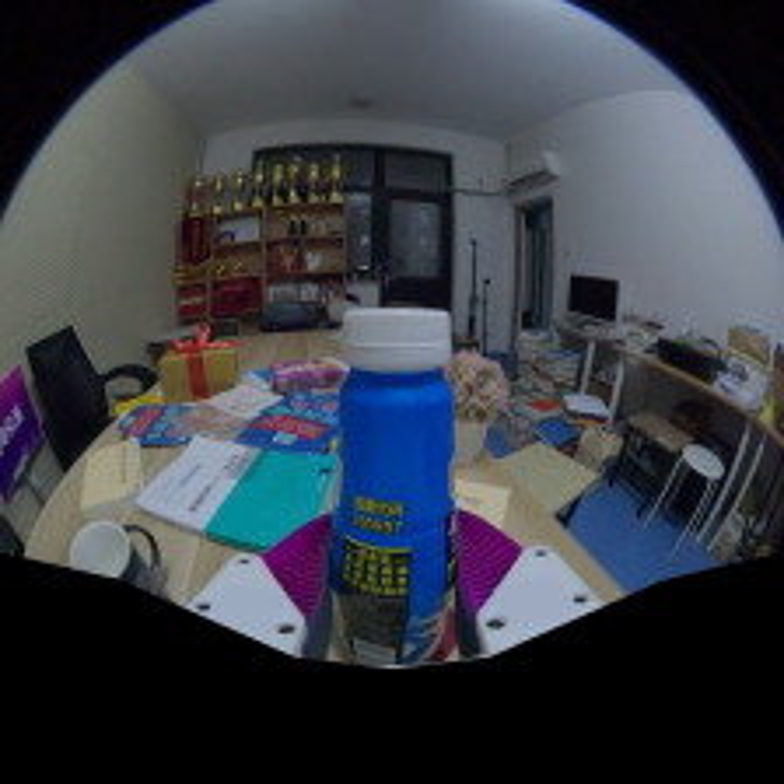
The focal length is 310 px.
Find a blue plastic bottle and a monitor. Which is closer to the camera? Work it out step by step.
Blue plastic bottle: at (393, 519), depth ≈ 9.3 cm
Monitor: at (593, 299), depth ≈ 209.4 cm
Comparison: 9.3 < 209.4
Closer to the camera: blue plastic bottle
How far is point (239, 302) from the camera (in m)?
2.681
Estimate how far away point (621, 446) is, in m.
1.346
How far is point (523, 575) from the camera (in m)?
0.078
